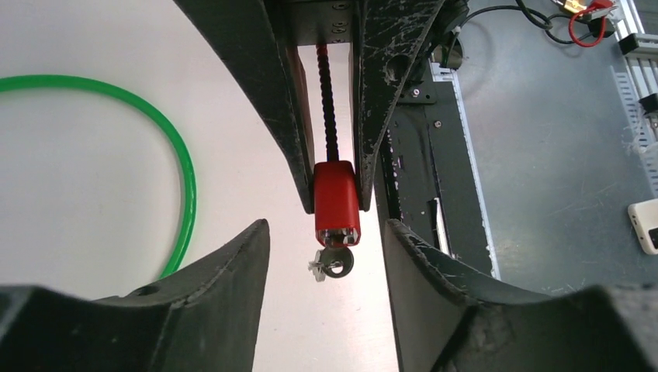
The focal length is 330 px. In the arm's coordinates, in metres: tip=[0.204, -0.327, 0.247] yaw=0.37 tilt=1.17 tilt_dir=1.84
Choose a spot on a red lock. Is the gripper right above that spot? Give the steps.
Red lock: at (334, 184)
Going straight down, the gripper lands at: (327, 226)
Offset right in the image ≈ -0.001 m
Offset up in the image ≈ 0.015 m
Image right, in the arm's axes = (cos(yaw), sin(yaw)) = (cos(0.37), sin(0.37)) = (0.932, 0.362)
Image up, in the arm's axes = (-sin(yaw), cos(yaw)) = (-0.362, 0.932)
Move = offset right × image right + offset up × image up = -0.001 × (0.932, 0.362) + 0.015 × (-0.362, 0.932) = (-0.006, 0.014) m
Target = tip + move = (0.204, -0.327) + (-0.006, 0.014) = (0.198, -0.313) m
Length of the move = √((-0.006)² + 0.014²) = 0.015 m
Lined up (within 0.02 m)? 0.015 < 0.02, so yes
